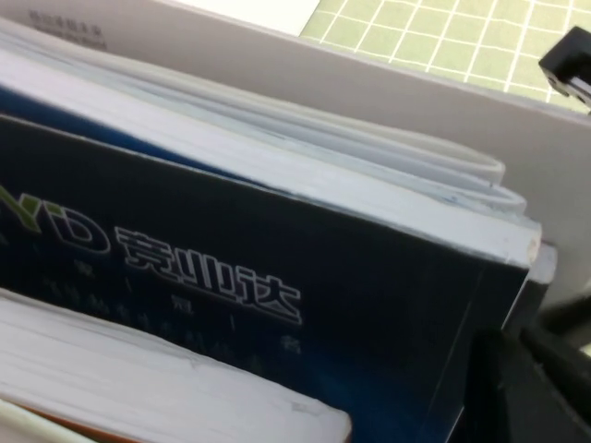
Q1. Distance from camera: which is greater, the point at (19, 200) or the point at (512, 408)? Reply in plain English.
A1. My answer is the point at (19, 200).

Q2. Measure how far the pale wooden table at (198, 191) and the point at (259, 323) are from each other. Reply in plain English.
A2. I can't find the pale wooden table in this picture.

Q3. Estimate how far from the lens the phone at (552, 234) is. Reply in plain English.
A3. The camera can't see the phone from here.

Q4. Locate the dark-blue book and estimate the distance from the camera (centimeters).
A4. (232, 305), 16.0 centimetres

